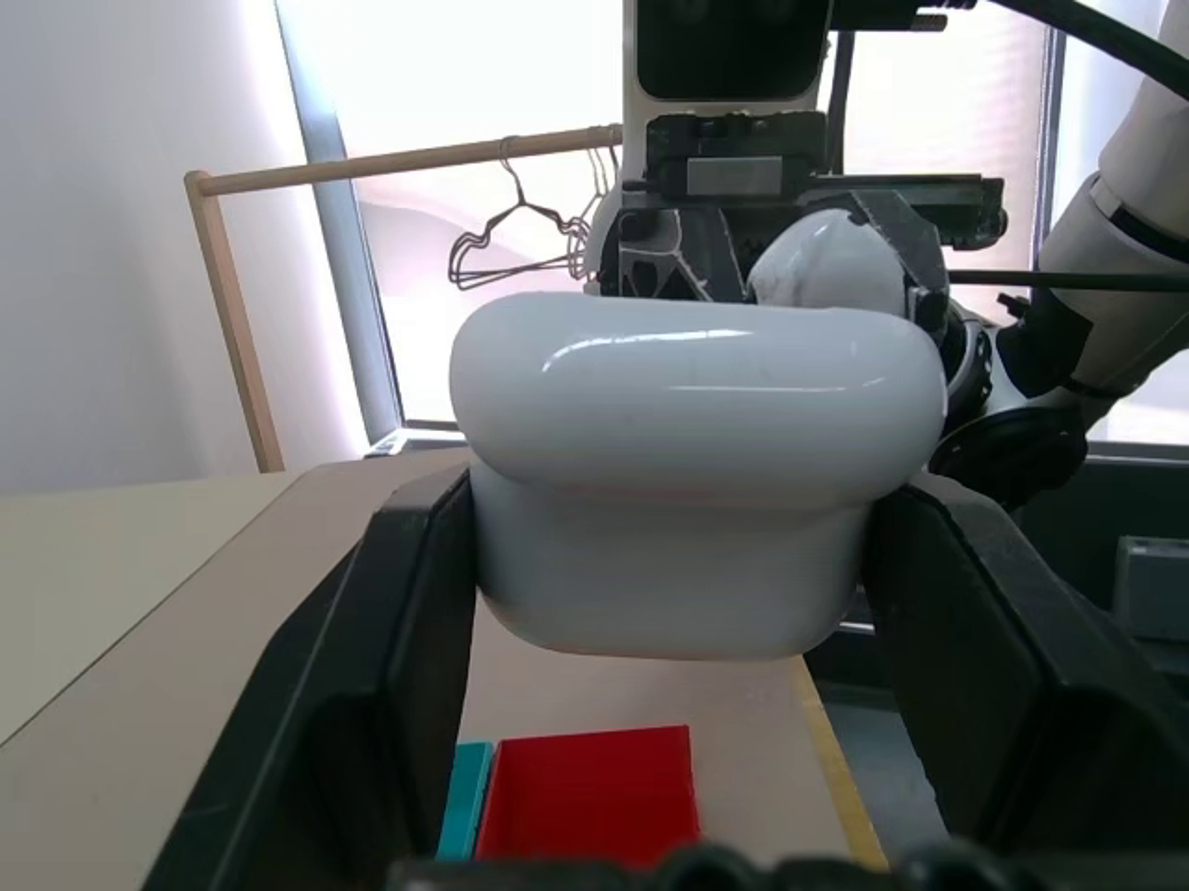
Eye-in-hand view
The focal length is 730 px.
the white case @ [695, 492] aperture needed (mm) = 50
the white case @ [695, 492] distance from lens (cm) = 8
